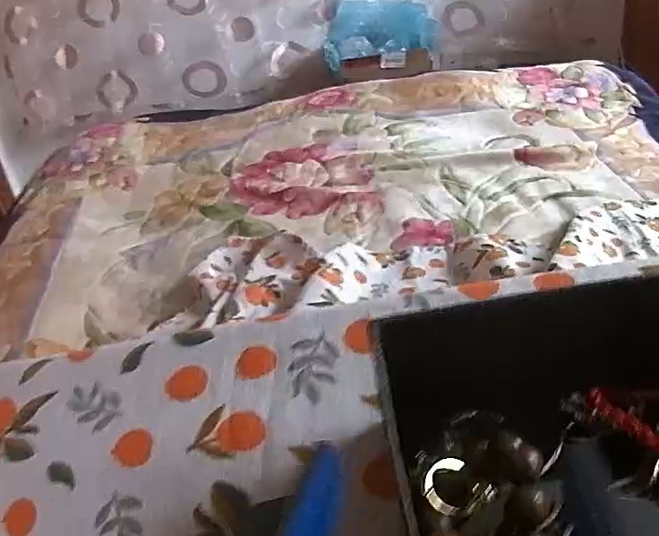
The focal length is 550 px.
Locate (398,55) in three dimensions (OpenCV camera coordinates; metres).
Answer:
(0.201, -0.699, 1.705)

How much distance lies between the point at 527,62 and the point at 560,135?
103.2 centimetres

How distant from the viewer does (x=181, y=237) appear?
896 mm

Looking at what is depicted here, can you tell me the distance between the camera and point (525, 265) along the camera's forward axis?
0.677 metres

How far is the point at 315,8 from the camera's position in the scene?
1.778 m

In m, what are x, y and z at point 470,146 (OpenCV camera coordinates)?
(0.260, -0.234, 1.006)

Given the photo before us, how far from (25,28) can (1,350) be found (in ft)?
5.043

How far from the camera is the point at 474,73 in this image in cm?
122.4

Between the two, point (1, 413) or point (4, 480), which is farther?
point (1, 413)

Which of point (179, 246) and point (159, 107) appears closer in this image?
point (179, 246)

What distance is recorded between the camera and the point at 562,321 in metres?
0.181

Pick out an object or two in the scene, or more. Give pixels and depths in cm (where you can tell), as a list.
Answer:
- floral quilt (365,171): 97.7 cm
- metal ring (449,480)
- black open box (632,323): 18.2 cm

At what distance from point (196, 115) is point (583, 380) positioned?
127.0 centimetres

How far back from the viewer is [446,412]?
0.195 metres

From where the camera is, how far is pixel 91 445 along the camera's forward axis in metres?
0.230

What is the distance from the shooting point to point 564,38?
5.965 ft

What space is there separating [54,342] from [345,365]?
1.936ft

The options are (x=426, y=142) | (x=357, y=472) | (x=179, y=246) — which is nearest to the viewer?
(x=357, y=472)
